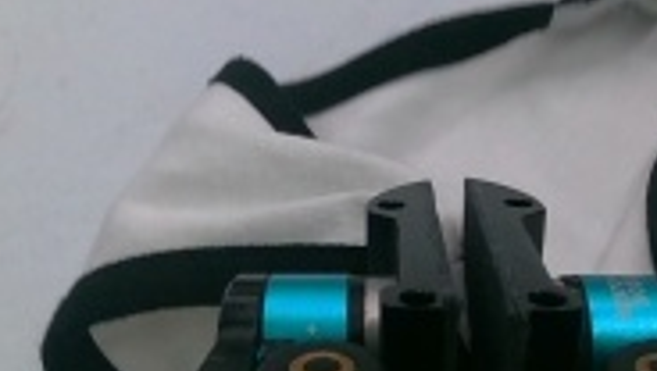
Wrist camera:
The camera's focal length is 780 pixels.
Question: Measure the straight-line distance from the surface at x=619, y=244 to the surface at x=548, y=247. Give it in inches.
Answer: 0.5 in.

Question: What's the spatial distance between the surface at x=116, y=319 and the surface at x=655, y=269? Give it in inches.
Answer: 3.7 in.

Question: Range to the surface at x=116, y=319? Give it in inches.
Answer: 5.2 in.

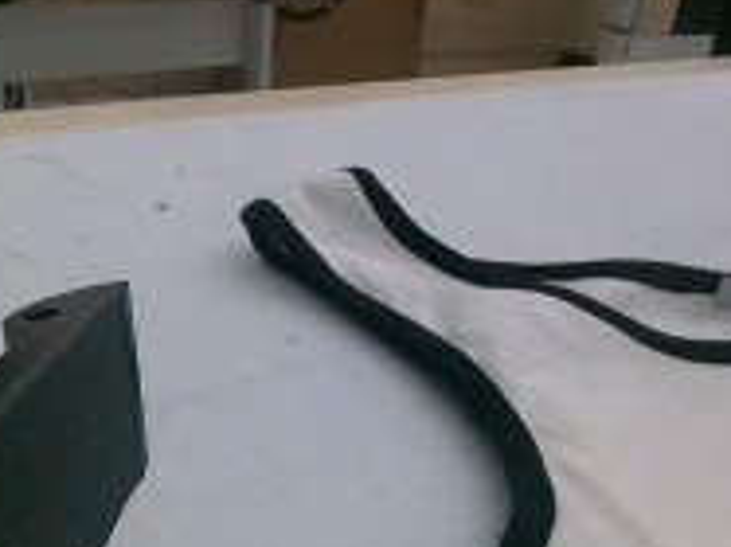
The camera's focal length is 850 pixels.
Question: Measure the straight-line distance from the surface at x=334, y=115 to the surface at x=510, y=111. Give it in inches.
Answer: 4.0 in.

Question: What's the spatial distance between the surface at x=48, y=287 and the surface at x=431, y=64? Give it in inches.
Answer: 103.2 in.

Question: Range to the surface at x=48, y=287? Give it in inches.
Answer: 10.3 in.

